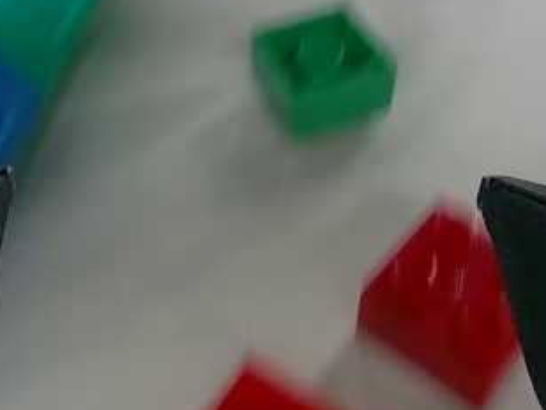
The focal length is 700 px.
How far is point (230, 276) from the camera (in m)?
0.185
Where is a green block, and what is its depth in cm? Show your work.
Pixel: (324, 68)
Edge pixels: (309, 15), (344, 132)
Apparent size = √((344 - 309)² + (132 - 15)²) = 122 px
Physical size ≈ 3.6 cm
Depth = focal length · physical size / apparent size = 700 · 3.6 / 122 = 20.7 cm
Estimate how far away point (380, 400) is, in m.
0.158
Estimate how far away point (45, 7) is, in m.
0.202
